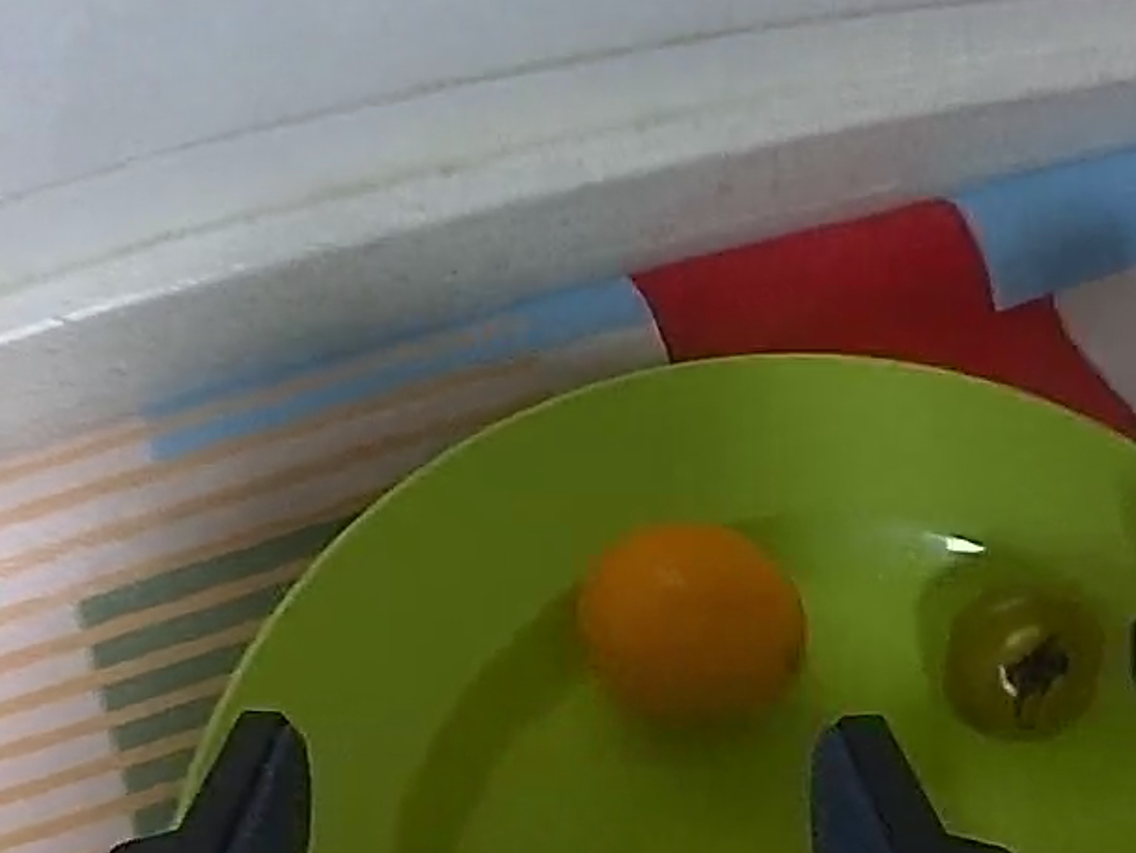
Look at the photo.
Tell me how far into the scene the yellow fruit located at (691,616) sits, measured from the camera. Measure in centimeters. 17.8 cm
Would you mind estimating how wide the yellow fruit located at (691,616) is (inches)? 1.5 in
